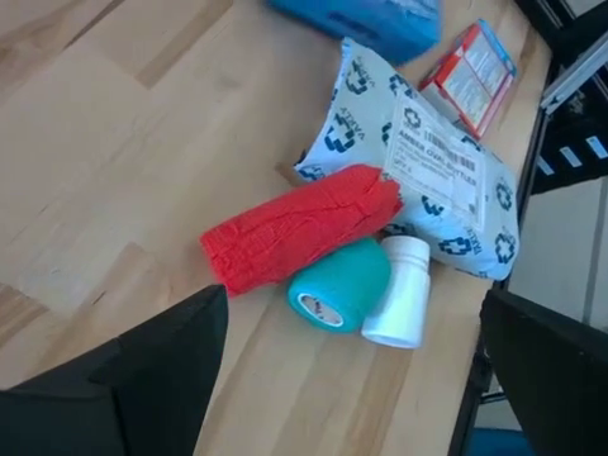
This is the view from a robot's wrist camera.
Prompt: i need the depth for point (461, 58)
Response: 0.391 m.

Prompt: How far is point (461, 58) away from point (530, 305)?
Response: 0.366 m.

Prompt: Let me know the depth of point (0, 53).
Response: 0.209 m.

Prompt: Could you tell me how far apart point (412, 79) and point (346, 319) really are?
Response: 0.246 m.

